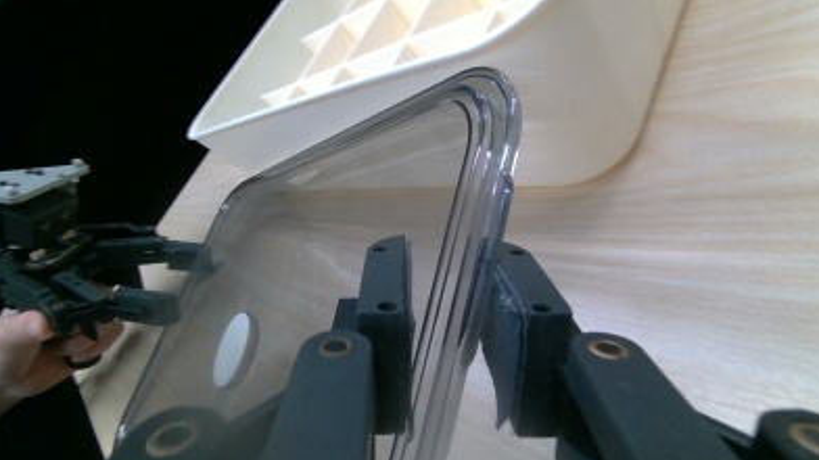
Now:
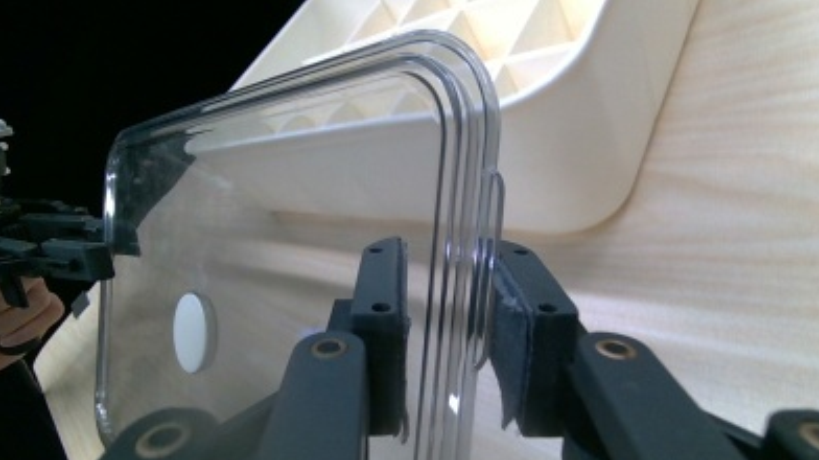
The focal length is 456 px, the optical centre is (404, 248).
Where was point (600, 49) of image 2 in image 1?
out of view
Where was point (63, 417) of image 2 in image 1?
[96, 403]
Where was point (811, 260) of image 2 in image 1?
out of view
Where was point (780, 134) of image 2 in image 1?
[807, 55]
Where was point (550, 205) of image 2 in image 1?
[551, 155]
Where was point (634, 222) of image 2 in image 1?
[644, 167]
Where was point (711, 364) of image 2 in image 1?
[731, 310]
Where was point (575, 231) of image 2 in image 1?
[581, 181]
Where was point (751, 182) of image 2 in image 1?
[773, 111]
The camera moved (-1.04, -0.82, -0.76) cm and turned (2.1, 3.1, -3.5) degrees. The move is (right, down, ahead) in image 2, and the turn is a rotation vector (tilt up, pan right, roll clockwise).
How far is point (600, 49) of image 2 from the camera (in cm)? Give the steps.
Match in image 1: out of view, so can't triangulate
Depth by eye: about 13.6 cm
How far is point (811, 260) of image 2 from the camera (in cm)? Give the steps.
Match in image 1: out of view, so can't triangulate
Depth by eye: about 13.6 cm
